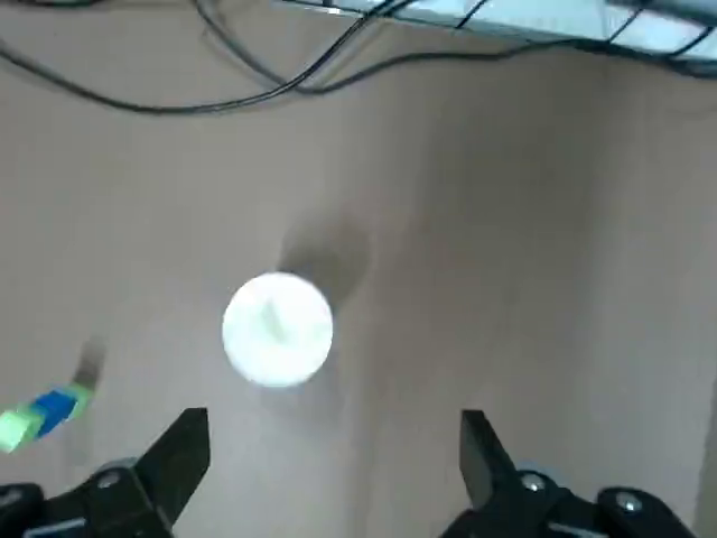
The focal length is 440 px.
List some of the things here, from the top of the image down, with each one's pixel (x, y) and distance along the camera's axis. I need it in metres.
- white round cup: [277, 330]; 0.279 m
- green and blue marker: [20, 426]; 0.317 m

